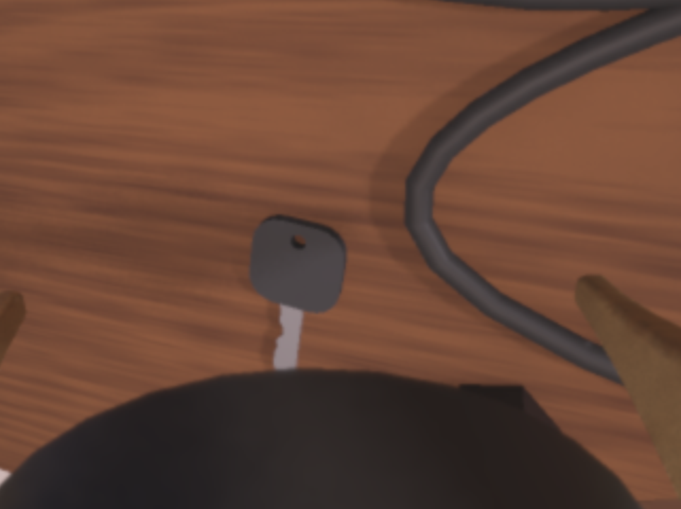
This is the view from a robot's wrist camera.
[INFO] viewer distance to point column 662, row 194: 13.0 cm
[INFO] point column 172, row 230 z distance from camera: 16.4 cm
[INFO] the key @ column 295, row 274 to point column 662, row 194 straight line: 8.2 cm
[INFO] point column 677, row 230 depth (from camera): 13.3 cm
[INFO] the key @ column 295, row 274/point column 520, row 128 closer to camera: point column 520, row 128
[INFO] point column 71, row 423 camera range: 21.1 cm
[INFO] farther from camera (point column 586, row 115 vs point column 289, row 291): point column 289, row 291
